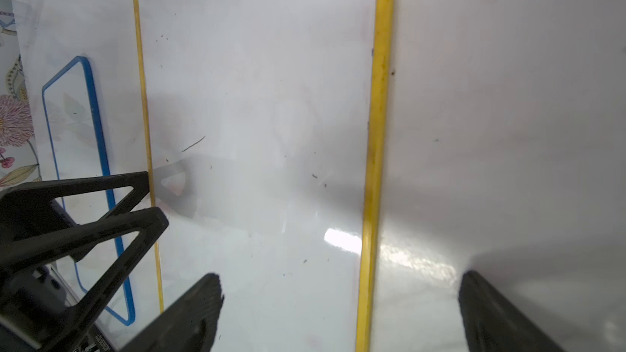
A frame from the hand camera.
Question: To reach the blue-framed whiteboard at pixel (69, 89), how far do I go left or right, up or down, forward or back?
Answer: It's 35.3 cm left, 0.7 cm up and 26.0 cm forward.

